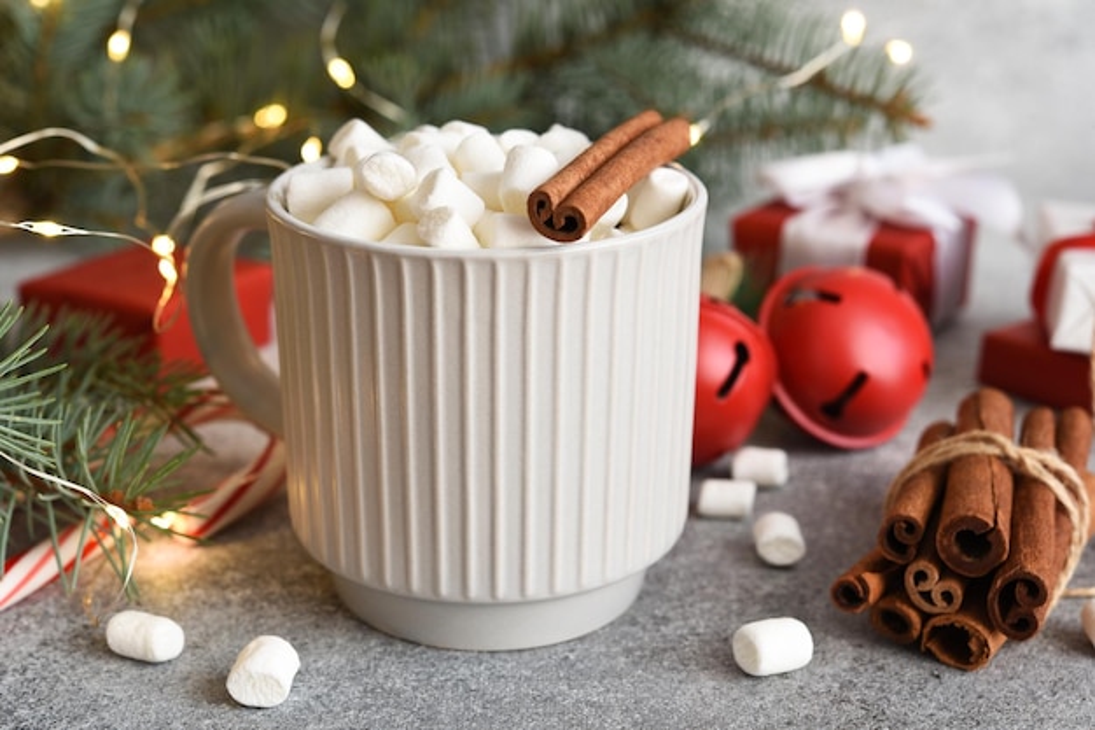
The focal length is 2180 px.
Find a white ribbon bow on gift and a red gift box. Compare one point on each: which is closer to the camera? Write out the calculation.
White ribbon bow on gift: at (891, 200), depth ≈ 65.0 cm
Red gift box: at (142, 294), depth ≈ 58.6 cm
Depths: 58.6 < 65.0
Closer: red gift box
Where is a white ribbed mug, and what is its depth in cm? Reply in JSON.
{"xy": [469, 415], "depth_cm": 44.3}
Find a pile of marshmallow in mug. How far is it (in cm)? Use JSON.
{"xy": [457, 186], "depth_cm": 44.2}
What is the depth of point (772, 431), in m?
0.59
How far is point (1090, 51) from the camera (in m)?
0.78
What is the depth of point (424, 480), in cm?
45.1
